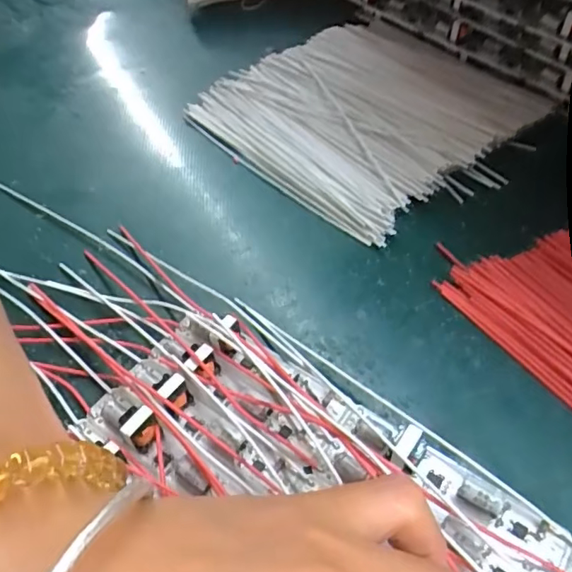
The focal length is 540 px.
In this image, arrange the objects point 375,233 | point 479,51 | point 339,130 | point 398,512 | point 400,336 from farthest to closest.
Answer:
point 479,51 → point 339,130 → point 375,233 → point 400,336 → point 398,512

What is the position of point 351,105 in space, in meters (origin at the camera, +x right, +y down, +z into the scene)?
(0.034, -0.095, 0.283)

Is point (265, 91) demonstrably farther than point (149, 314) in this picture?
Yes

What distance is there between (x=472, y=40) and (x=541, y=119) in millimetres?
61

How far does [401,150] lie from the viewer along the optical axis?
0.263 meters

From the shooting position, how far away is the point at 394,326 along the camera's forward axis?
0.211m

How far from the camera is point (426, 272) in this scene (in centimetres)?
22.5

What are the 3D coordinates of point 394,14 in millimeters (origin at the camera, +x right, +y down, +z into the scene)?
(67, -166, 328)

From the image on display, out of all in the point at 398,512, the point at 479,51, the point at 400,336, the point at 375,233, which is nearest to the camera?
the point at 398,512

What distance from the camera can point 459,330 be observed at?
0.206 meters

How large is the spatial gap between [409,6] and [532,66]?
0.085 metres

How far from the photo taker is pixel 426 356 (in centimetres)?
20.1

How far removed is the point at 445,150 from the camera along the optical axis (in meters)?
0.258

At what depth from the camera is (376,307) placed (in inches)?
8.49

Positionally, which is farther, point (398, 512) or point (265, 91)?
point (265, 91)

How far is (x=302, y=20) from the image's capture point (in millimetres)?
339

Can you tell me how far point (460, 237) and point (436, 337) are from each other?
0.182ft

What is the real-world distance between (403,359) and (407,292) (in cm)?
3.2

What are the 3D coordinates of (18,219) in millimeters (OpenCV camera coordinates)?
(-129, -32, 259)

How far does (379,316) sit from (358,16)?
0.224 m

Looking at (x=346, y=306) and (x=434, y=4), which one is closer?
(x=346, y=306)

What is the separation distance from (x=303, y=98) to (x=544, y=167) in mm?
129

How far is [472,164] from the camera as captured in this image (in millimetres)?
257
